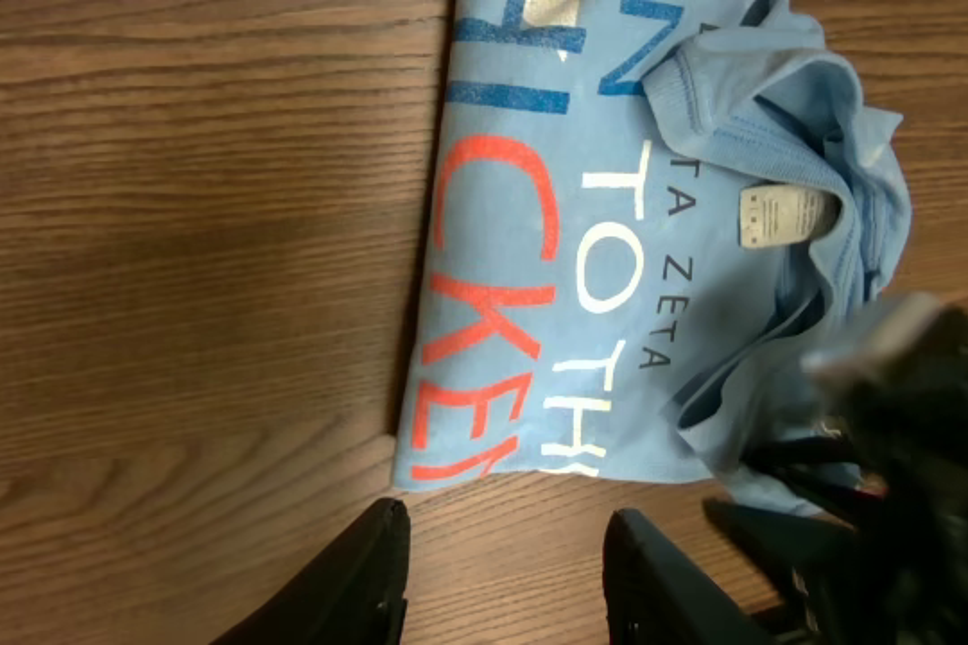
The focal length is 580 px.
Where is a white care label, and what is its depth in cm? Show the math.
Pixel: (789, 212)
Edges: (741, 216), (836, 216)
Span in pixels = 836 - 741 = 95 px
Actual span ≈ 4.3 cm
Depth = focal length × actual span / span in pixels = 580 × 4.3 / 95 = 26.3 cm
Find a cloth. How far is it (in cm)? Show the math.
Pixel: (619, 330)
Edges: (428, 236), (897, 261)
Span in pixels = √((897 - 428)² + (261 - 236)²) = 470 px
Actual span ≈ 20.0 cm
Depth = focal length × actual span / span in pixels = 580 × 20.0 / 470 = 24.7 cm
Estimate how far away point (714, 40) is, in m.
0.21
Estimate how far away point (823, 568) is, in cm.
18.8
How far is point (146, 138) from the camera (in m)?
0.21
